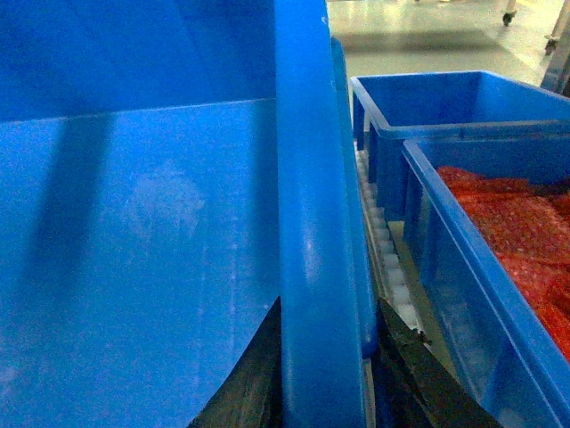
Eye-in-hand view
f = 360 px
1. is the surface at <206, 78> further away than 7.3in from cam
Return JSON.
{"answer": true}
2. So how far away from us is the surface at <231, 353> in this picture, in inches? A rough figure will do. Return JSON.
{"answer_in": 9}
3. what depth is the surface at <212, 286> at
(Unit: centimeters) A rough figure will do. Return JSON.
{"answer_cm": 24}
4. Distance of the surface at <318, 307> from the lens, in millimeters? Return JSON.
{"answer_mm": 72}
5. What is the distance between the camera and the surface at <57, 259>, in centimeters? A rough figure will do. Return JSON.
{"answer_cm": 26}
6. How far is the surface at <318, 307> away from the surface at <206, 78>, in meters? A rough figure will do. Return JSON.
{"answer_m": 0.25}
